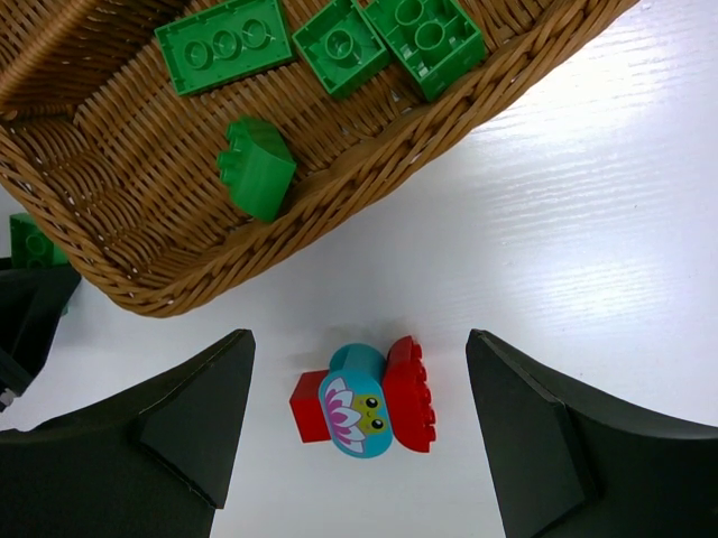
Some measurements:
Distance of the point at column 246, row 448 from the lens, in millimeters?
Approx. 318 mm

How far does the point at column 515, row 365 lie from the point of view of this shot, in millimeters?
Approx. 107 mm

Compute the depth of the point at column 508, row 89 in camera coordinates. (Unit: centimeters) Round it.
Approx. 16 cm

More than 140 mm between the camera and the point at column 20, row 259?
Yep

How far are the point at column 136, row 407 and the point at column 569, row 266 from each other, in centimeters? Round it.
Approx. 23 cm

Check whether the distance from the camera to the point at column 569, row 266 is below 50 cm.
Yep

